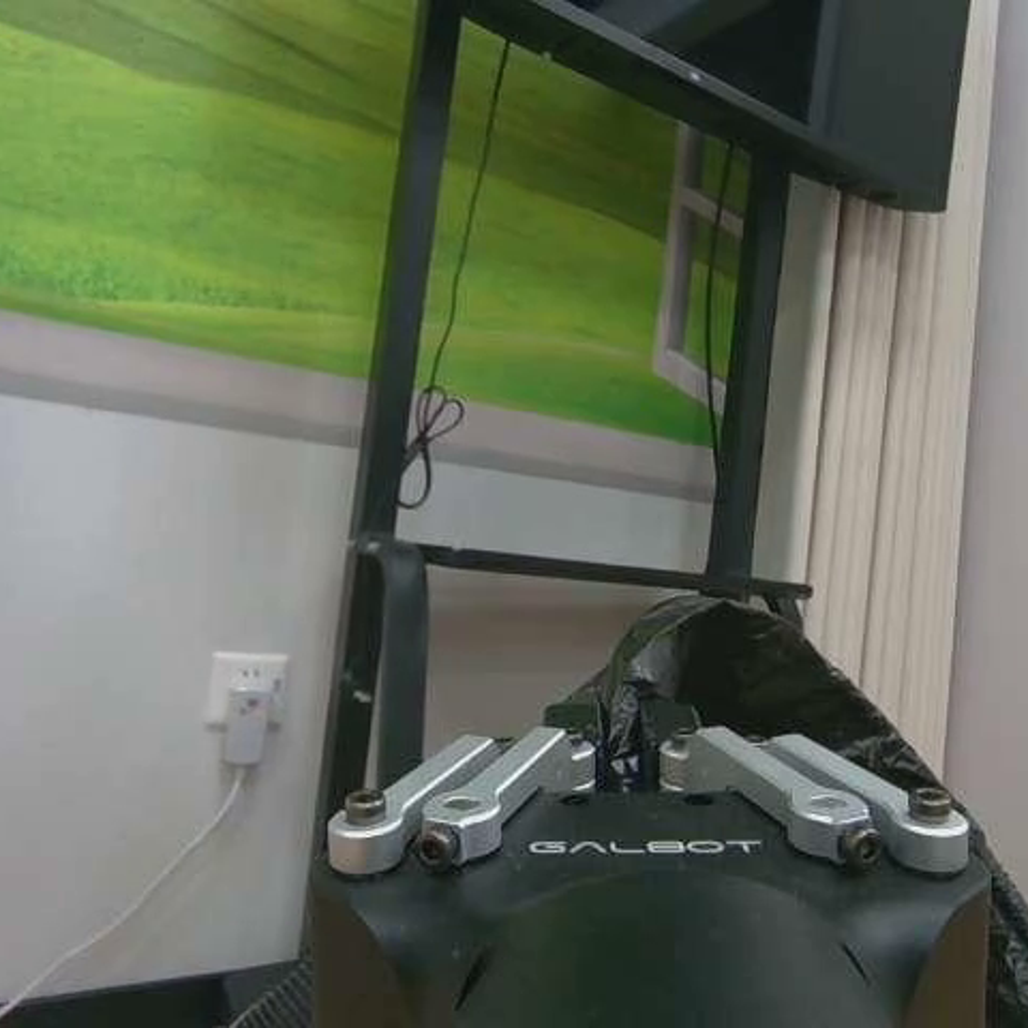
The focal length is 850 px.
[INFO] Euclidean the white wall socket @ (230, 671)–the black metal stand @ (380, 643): 8in
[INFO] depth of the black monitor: 44in
